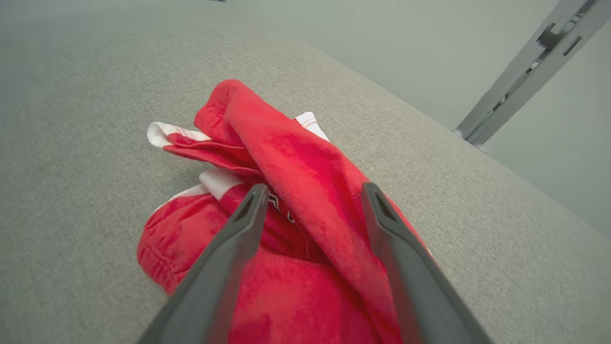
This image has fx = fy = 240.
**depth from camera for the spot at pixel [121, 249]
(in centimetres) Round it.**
15cm

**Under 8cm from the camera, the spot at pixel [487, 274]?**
No

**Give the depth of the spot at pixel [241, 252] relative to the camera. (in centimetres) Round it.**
8cm

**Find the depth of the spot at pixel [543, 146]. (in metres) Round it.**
0.48m

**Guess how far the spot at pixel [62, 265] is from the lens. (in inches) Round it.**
6in

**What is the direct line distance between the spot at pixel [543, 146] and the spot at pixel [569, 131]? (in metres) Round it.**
0.05m

